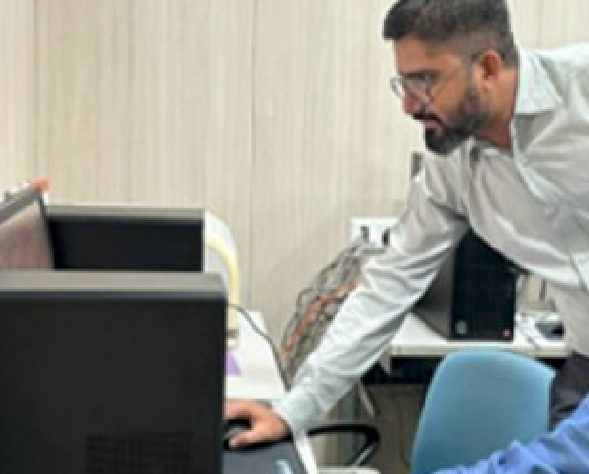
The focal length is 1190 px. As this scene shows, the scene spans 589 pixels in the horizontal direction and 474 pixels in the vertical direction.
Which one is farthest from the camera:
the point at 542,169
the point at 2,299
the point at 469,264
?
the point at 469,264

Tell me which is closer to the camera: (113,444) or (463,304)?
(113,444)

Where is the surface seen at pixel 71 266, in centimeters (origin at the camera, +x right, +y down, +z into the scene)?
(-47, 6, 257)

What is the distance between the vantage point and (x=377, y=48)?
3.68 m

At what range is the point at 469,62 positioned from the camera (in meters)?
2.20

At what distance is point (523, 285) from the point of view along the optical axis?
3.72m

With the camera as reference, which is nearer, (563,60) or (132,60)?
(563,60)

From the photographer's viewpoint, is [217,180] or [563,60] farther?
[217,180]

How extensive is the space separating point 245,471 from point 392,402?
198 cm

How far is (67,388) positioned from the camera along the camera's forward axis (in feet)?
4.79

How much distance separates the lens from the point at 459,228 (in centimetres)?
251

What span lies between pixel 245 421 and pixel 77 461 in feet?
2.23

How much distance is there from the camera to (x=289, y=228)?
3731 millimetres

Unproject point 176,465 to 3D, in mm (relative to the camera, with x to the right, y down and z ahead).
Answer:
(-143, 281, 1485)

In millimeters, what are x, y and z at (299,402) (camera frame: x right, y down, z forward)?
(10, 305, 2204)

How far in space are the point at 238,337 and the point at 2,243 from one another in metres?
1.12

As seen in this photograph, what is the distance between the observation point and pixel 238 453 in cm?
205

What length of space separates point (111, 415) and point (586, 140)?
1.21 metres

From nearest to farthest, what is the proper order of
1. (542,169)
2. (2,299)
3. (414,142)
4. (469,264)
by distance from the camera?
(2,299)
(542,169)
(469,264)
(414,142)

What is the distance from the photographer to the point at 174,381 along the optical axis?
4.80 ft

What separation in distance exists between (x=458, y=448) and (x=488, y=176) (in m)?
0.55

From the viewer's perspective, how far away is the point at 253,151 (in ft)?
12.1

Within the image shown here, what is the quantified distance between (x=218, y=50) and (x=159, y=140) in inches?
12.8
